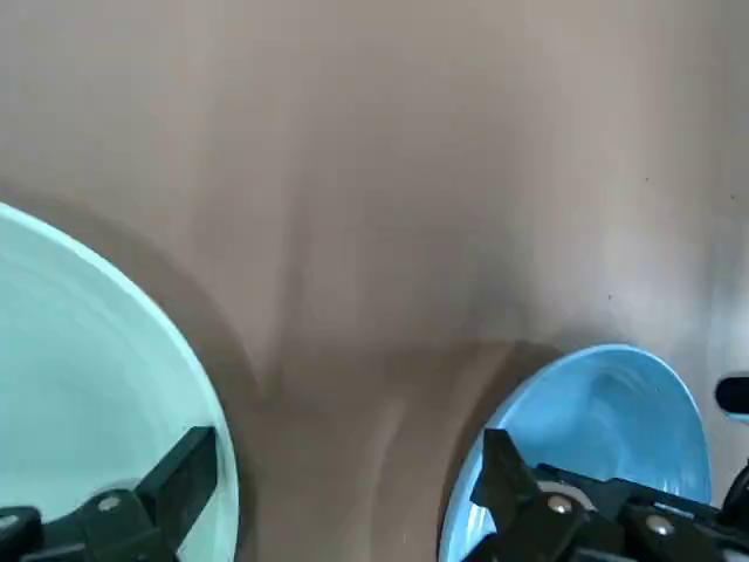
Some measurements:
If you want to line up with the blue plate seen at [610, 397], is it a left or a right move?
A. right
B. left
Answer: A.
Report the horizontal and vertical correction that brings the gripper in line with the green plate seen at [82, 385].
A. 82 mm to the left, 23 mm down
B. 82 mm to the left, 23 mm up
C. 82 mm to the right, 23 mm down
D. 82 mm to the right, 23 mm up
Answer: B.
